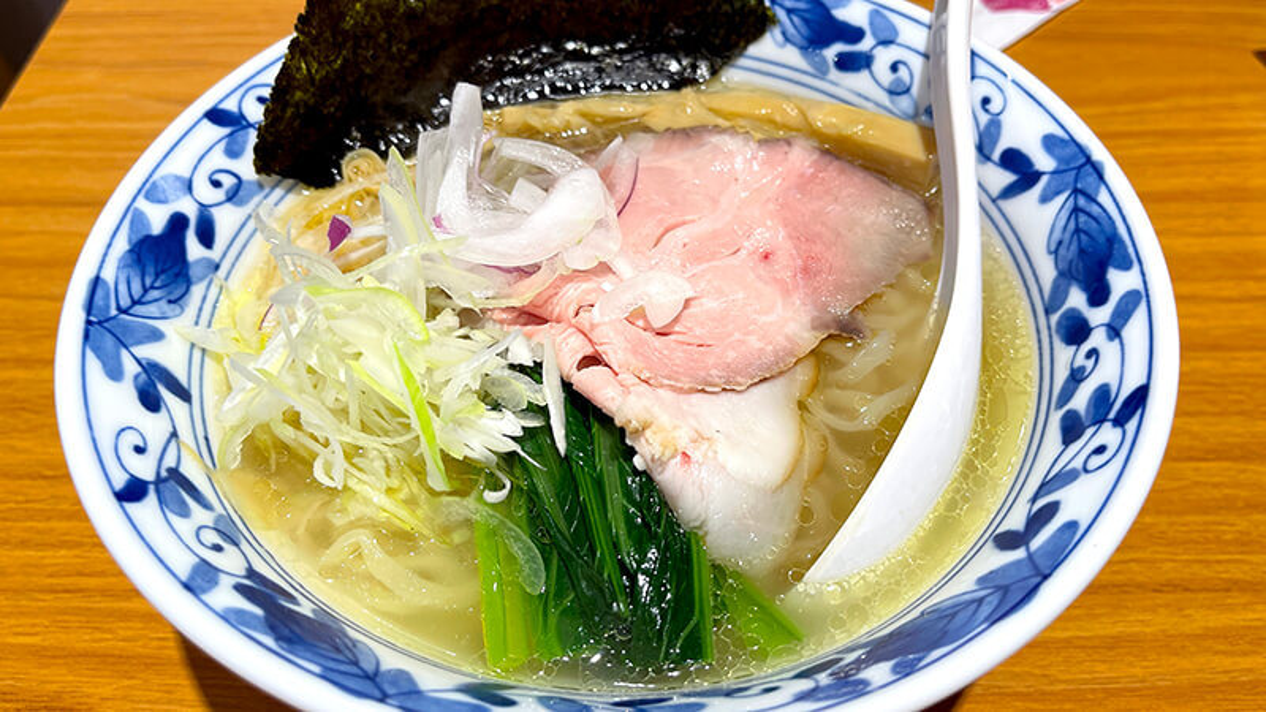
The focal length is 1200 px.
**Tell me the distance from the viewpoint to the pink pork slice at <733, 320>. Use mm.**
Somewhere near 223 millimeters.

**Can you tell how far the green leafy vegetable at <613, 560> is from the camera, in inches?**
It's roughly 7.9 inches from the lens.

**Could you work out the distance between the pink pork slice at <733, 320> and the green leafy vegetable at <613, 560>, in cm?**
That's roughly 5.2 centimeters.

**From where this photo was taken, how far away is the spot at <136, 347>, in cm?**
It's 20.7 centimeters away.

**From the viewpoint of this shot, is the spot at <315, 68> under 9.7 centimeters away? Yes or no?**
no

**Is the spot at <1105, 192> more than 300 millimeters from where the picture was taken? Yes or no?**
no

